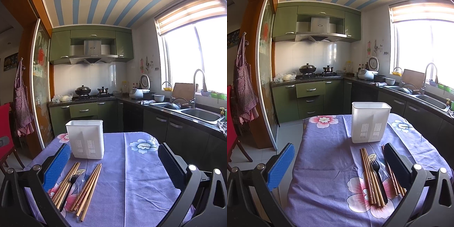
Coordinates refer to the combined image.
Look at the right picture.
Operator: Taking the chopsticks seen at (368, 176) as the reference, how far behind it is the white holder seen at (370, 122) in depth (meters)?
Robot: 0.107 metres
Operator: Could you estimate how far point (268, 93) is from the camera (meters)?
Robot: 1.291 metres
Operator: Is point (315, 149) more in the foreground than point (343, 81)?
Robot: yes
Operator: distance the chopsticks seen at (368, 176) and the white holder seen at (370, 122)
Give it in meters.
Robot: 0.193 metres
